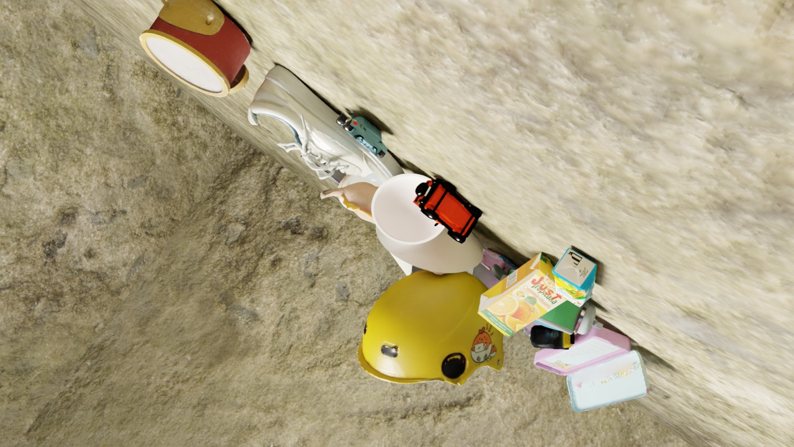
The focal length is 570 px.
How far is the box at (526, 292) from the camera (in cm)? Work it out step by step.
Edges: (478, 307), (581, 308)
Real size: about 18.8 cm
Size in pixels = sqrt((581 - 478)^2 + (308 - 307)^2) = 103 px
Depth = focal length * real size / size in pixels = 570 * 18.8 / 103 = 104.0 cm
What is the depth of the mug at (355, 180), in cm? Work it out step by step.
Edges: (341, 205), (373, 175)
Real size: about 8.8 cm
Size in pixels = sqrt((373 - 341)^2 + (205 - 175)^2) = 44 px
Depth = focal length * real size / size in pixels = 570 * 8.8 / 44 = 114.0 cm
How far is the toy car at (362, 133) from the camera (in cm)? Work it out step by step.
Edges: (341, 114), (387, 152)
Real size: about 7.5 cm
Size in pixels = sqrt((387 - 341)^2 + (152 - 114)^2) = 60 px
Depth = focal length * real size / size in pixels = 570 * 7.5 / 60 = 71.2 cm
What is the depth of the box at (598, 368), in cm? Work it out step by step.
Edges: (535, 353), (647, 393)
Real size: about 20.8 cm
Size in pixels = sqrt((647 - 535)^2 + (393 - 353)^2) = 119 px
Depth = focal length * real size / size in pixels = 570 * 20.8 / 119 = 99.6 cm
